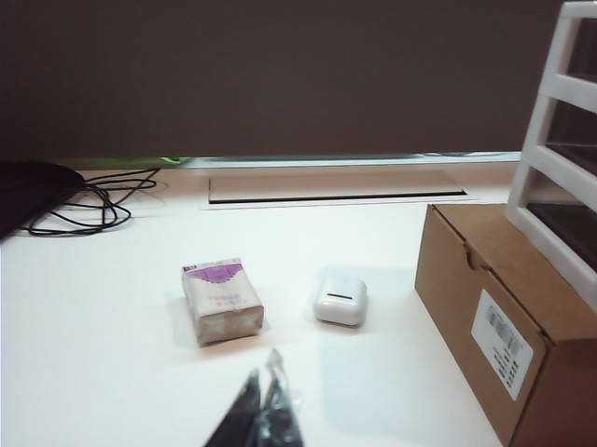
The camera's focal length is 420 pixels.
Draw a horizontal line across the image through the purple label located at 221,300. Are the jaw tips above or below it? Below
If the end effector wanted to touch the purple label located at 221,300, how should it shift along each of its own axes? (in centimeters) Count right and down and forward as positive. -6.0, 13.5, 19.9
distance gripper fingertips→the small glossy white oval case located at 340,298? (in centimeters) 25.8
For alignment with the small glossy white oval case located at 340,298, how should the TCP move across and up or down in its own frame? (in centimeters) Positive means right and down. 3.6, 14.3
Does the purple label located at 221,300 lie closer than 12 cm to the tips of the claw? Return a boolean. False
